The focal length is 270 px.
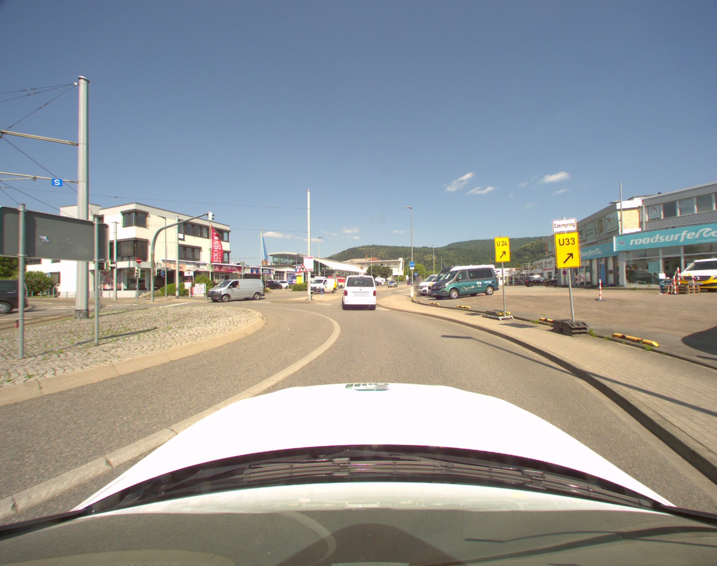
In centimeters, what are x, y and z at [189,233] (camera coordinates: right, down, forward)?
(-2781, -756, 4293)

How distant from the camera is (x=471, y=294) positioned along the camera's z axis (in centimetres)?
2024

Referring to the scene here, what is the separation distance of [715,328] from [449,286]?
11598mm

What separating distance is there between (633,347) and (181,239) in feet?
149

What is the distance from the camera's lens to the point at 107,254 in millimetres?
5932

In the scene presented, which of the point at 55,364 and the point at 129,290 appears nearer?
the point at 55,364

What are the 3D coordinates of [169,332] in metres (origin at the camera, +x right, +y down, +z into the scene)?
(-5.13, 1.34, 7.11)

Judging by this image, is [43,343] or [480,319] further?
[480,319]

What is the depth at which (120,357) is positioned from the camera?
15.5 feet

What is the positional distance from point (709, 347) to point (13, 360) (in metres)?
12.6

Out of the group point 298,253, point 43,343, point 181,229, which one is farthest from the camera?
point 298,253

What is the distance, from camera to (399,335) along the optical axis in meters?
7.57

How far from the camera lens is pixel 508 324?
341 inches

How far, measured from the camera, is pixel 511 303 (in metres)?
13.0

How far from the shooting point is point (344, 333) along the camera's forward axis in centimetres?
791

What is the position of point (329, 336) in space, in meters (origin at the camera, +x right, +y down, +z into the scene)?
(-0.93, 1.46, 7.25)

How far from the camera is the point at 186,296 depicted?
100 feet

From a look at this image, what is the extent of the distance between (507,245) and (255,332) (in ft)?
29.7

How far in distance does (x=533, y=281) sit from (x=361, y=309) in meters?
37.5

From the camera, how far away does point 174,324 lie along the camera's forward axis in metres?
8.60

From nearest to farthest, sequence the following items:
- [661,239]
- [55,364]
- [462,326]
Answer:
1. [55,364]
2. [462,326]
3. [661,239]

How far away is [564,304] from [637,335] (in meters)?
5.75

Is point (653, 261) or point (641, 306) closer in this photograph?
point (641, 306)
